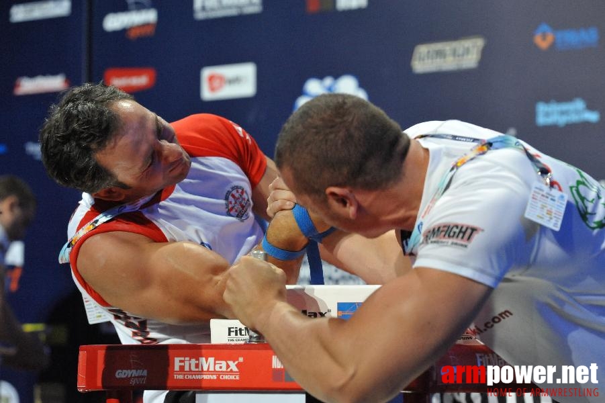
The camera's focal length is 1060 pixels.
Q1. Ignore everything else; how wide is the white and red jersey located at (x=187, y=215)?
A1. Around 0.43 m.

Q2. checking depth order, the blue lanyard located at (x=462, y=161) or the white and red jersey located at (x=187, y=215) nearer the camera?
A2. The blue lanyard.

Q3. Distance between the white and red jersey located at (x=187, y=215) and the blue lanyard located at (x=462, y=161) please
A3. Around 0.67 m.

